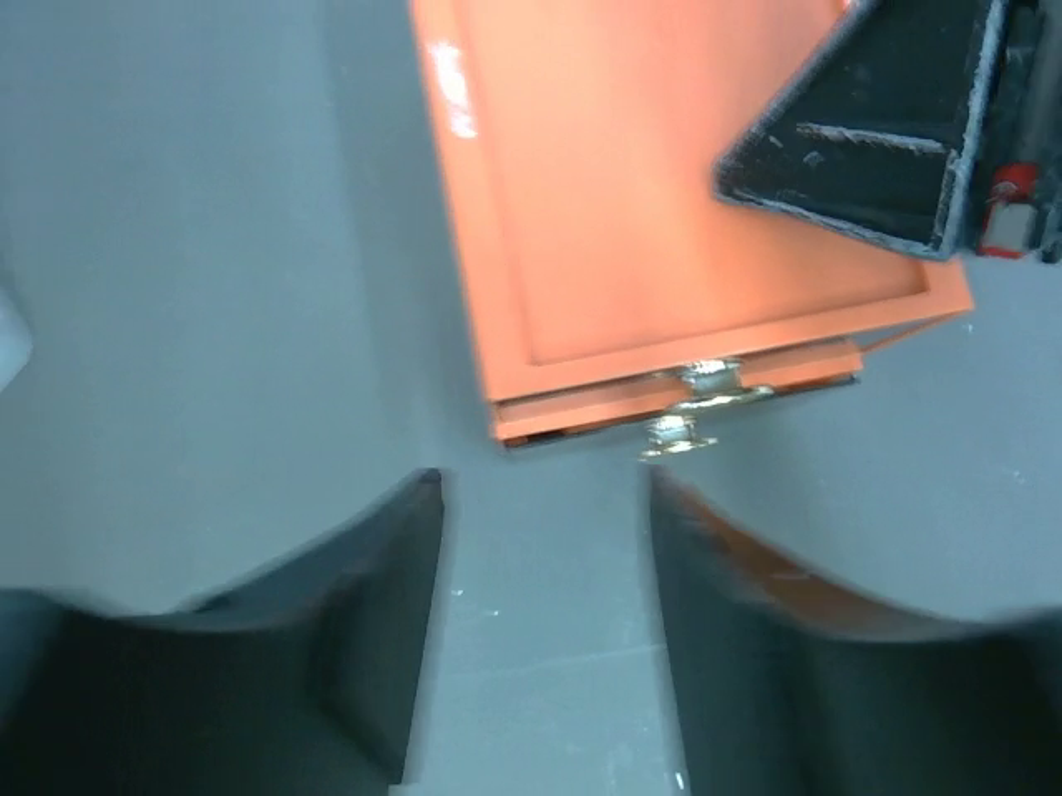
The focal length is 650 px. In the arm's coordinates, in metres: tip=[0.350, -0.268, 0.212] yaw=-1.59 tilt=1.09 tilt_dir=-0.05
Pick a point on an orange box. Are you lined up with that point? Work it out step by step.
Orange box: at (584, 115)
Where the gripper would land if it went straight down: (524, 517)
Offset right in the picture: about 0.016 m
Offset up in the picture: about 0.131 m
Picture right, in the arm's axes = (cos(yaw), sin(yaw)) = (cos(-1.59), sin(-1.59)) = (-0.019, -1.000)
Picture up, in the arm's axes = (-sin(yaw), cos(yaw)) = (1.000, -0.019)
Move = offset right * picture right + offset up * picture up = 0.016 * (-0.019, -1.000) + 0.131 * (1.000, -0.019) = (0.131, -0.018) m
New position = tip + move = (0.350, -0.268) + (0.131, -0.018) = (0.481, -0.286) m
Distance to move = sqrt(0.131^2 + (-0.018)^2) = 0.132 m
Lined up (within 0.02 m)? 0.132 >= 0.02, so no
